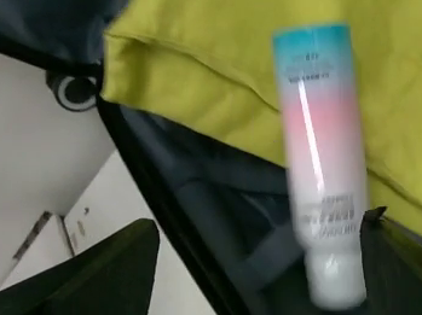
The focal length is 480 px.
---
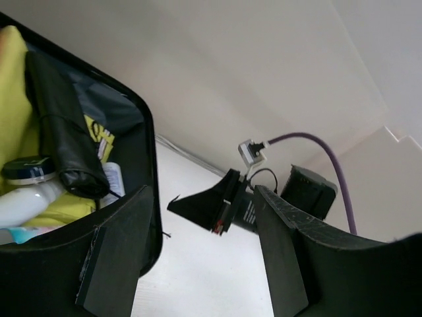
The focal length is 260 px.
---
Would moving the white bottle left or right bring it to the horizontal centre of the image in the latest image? right
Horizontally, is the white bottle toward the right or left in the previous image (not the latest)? right
